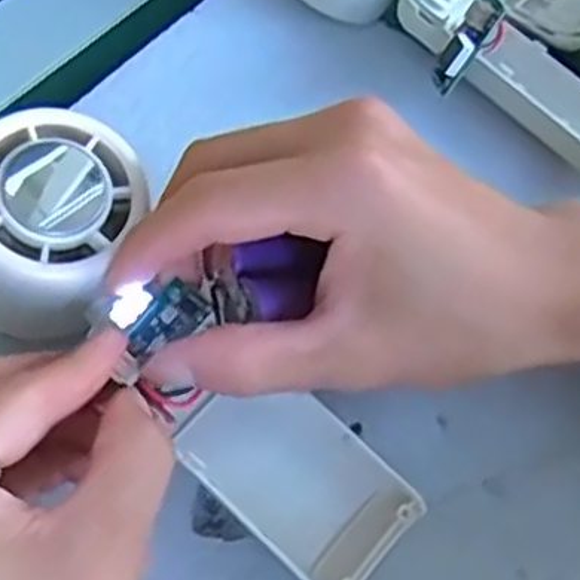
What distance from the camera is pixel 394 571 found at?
0.291 meters

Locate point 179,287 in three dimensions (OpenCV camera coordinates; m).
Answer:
(-0.032, -0.001, 0.273)

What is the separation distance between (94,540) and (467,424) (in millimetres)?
143

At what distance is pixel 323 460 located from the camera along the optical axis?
293mm

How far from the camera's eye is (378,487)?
0.953 ft

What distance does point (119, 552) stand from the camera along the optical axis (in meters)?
0.216

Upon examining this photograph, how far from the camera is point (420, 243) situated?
244 millimetres

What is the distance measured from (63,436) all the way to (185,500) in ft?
0.152

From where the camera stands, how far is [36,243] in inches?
10.24

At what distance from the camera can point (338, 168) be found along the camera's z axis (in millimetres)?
235

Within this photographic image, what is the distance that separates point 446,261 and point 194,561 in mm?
115

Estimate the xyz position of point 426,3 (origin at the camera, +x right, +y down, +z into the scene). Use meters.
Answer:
(0.049, -0.106, 0.357)

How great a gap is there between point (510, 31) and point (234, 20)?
0.109 m

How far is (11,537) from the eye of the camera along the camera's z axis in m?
0.205

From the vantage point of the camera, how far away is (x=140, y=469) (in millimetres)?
229

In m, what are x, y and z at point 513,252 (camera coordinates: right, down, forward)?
(0.058, -0.010, 0.262)
